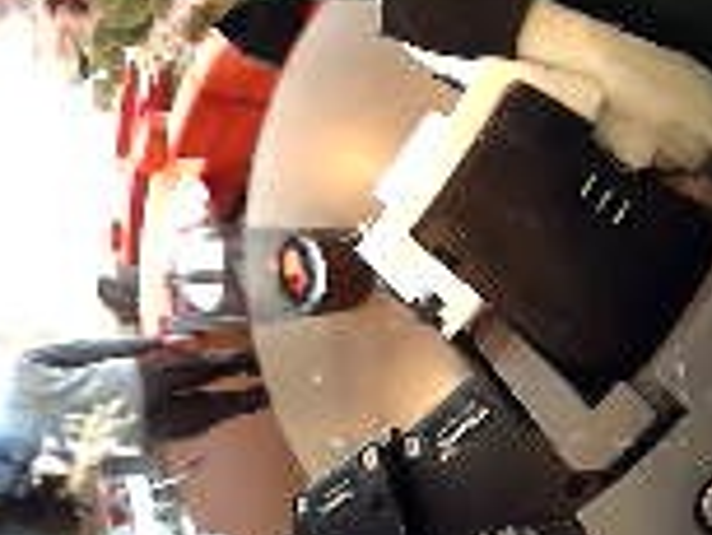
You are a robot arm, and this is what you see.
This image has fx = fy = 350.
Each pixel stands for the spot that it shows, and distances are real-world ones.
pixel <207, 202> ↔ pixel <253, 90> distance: 0.63 m
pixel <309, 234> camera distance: 0.43 m
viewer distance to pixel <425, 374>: 0.42 m
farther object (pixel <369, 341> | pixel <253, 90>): pixel <253, 90>
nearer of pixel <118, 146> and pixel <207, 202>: pixel <207, 202>
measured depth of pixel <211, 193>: 2.06 m
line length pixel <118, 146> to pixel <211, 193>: 3.38 m
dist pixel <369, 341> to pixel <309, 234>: 0.17 m
